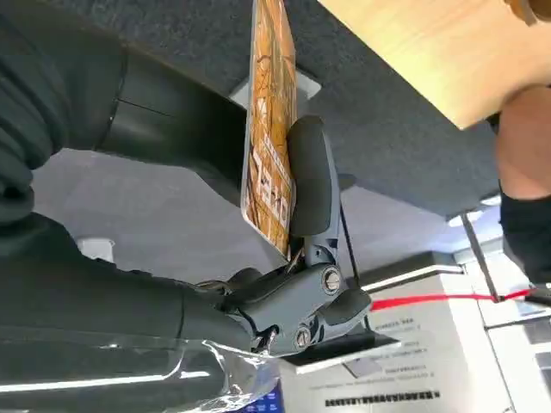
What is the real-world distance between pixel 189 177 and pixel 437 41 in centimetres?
183.8

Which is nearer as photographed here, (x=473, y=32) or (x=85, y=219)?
(x=473, y=32)

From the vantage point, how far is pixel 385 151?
7.044 ft

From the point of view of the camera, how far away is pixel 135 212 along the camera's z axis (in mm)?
2370

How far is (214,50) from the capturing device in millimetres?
1290

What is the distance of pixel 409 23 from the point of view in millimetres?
337

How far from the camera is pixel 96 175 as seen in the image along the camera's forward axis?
1908 mm

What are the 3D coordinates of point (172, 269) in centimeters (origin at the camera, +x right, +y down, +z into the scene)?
(-98.2, 60.8, 361.2)

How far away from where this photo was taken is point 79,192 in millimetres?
2030

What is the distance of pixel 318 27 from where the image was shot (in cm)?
124.0

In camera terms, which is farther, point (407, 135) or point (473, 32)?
point (407, 135)

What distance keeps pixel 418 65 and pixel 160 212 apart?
2235 mm

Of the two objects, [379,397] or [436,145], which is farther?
[379,397]

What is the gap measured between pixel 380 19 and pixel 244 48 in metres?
1.06

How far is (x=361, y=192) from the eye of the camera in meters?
2.68

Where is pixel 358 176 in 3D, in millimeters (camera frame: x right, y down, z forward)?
(546, -194, 2419)

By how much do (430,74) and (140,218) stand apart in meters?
2.31

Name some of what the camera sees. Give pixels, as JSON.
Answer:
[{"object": "orange card", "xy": [269, 129]}]
